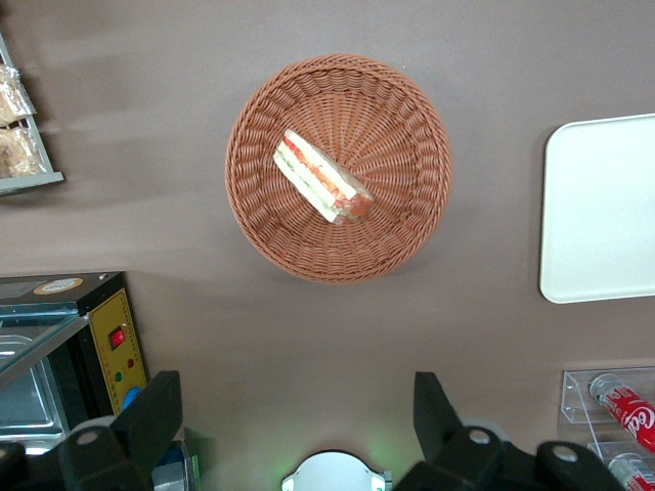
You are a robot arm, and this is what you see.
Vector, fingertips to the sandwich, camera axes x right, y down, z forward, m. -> 0.002, -0.139, 0.308
